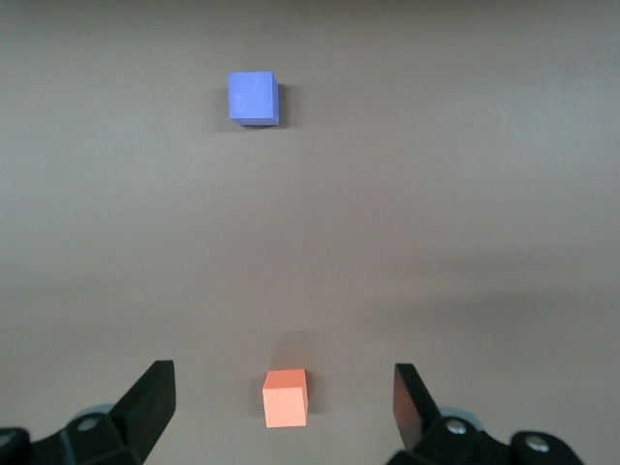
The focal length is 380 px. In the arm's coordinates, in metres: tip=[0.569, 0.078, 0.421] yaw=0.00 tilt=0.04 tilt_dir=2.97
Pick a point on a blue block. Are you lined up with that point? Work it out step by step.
Blue block: at (253, 91)
Going straight down, the gripper lands at: (314, 242)
Error right in the picture: about -0.078 m
Error up in the picture: about 0.214 m
Picture right, in the arm's axes = (cos(yaw), sin(yaw)) = (cos(0.00), sin(0.00)) = (1.000, 0.000)
Picture up, in the arm's axes = (-sin(yaw), cos(yaw)) = (0.000, 1.000)
Move = error right * picture right + error up * picture up = -0.078 * (1.000, 0.000) + 0.214 * (0.000, 1.000) = (-0.078, 0.214) m
Target = tip + move = (0.569, 0.078) + (-0.078, 0.214) = (0.491, 0.292) m
Distance to move = sqrt((-0.078)^2 + 0.214^2) = 0.228 m
Lined up (within 0.02 m)? 0.228 >= 0.02, so no
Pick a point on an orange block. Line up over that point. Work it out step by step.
Orange block: at (285, 392)
Going straight down, the gripper lands at: (314, 242)
Error right in the picture: about -0.045 m
Error up in the picture: about -0.221 m
Picture right, in the arm's axes = (cos(yaw), sin(yaw)) = (cos(0.00), sin(0.00)) = (1.000, 0.000)
Picture up, in the arm's axes = (-sin(yaw), cos(yaw)) = (0.000, 1.000)
Move = error right * picture right + error up * picture up = -0.045 * (1.000, 0.000) + (-0.221) * (0.000, 1.000) = (-0.045, -0.221) m
Target = tip + move = (0.569, 0.078) + (-0.045, -0.221) = (0.524, -0.143) m
Distance to move = sqrt((-0.045)^2 + (-0.221)^2) = 0.226 m
Lined up to begin with (within 0.02 m)? 0.226 >= 0.02, so no
